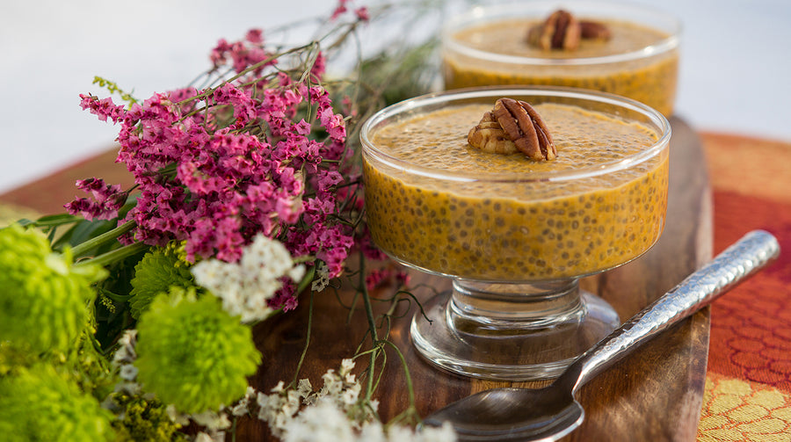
length estimate for the dessert garnish at (565, 32) - 4 centimetres
the pink flower cluster at (233, 165) grasp width - 8 centimetres
point-to-point distance the pecan half at (513, 131)–the glass dessert dish at (513, 221) - 3 centimetres
required jaw opening for the glass dessert dish at (513, 221) - 10 centimetres
